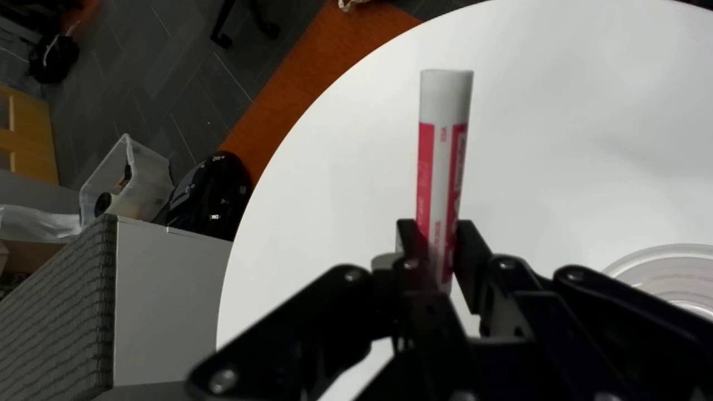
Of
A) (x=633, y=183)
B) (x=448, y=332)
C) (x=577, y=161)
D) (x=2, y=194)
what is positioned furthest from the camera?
(x=2, y=194)

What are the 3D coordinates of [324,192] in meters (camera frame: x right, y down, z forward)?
(-0.042, -0.010, 0.483)

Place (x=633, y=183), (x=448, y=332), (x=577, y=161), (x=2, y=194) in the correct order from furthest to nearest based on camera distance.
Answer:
(x=2, y=194) → (x=577, y=161) → (x=633, y=183) → (x=448, y=332)

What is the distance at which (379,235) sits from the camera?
1.385ft

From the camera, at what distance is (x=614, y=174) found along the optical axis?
1.031 ft

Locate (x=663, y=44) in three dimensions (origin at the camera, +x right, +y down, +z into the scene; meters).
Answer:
(0.234, -0.122, 0.316)

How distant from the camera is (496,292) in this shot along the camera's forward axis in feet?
0.377

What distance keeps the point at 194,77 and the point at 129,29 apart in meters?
1.158

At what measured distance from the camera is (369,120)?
1.550 feet

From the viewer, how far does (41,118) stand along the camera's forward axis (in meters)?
3.199

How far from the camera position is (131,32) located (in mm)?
2834

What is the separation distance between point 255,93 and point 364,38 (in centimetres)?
57.8

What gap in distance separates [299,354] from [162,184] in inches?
80.15

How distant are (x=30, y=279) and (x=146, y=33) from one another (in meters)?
2.002

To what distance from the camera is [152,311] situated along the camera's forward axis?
1.091 metres

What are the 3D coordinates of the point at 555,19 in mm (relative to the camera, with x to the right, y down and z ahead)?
(177, -165, 371)

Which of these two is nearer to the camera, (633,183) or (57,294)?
(633,183)

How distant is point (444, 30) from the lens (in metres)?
0.439

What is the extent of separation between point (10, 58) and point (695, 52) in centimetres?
469.4

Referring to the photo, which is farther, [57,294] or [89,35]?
[89,35]

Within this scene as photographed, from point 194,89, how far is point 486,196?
208.6 cm

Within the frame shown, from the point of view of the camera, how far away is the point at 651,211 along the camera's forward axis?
0.966 ft

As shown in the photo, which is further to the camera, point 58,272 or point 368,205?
point 58,272
